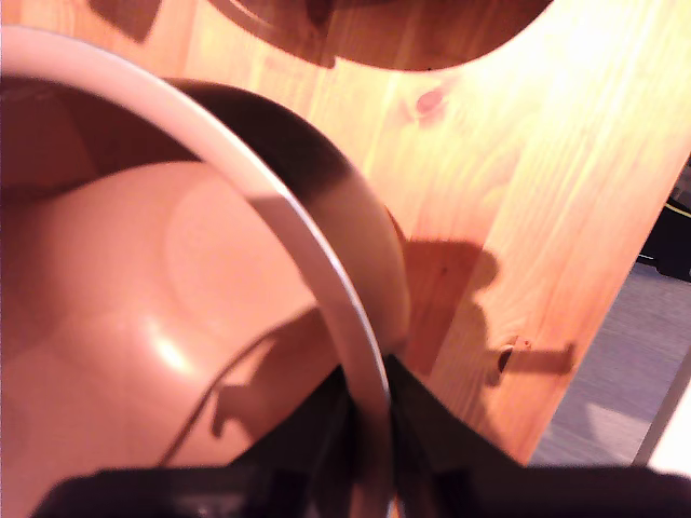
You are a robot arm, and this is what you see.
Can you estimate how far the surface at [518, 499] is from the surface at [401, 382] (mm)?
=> around 59 millimeters
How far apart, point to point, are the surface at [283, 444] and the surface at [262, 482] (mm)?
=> around 31 millimeters
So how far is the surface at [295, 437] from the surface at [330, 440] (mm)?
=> around 7 millimeters
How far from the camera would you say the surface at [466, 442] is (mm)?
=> around 85 millimeters
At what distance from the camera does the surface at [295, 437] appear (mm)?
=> around 89 millimeters
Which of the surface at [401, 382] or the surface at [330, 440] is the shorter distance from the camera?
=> the surface at [330, 440]
